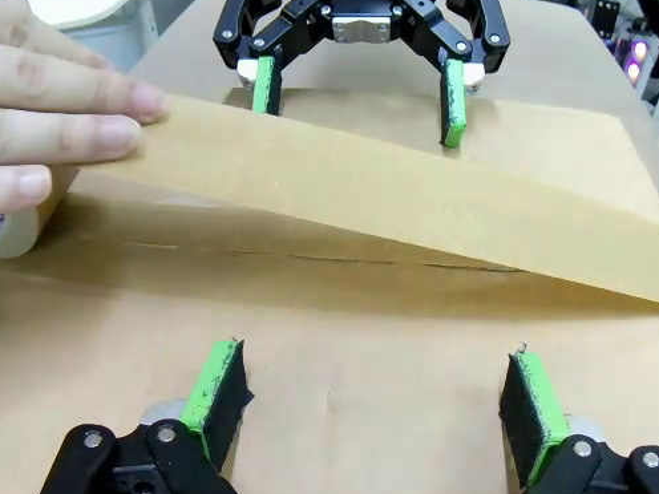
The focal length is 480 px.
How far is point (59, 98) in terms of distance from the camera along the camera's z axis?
5.63 inches

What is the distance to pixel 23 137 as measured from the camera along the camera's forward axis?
0.132m

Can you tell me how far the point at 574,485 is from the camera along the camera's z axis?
0.254 feet

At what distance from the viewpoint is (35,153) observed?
0.453 feet

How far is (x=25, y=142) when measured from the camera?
134mm
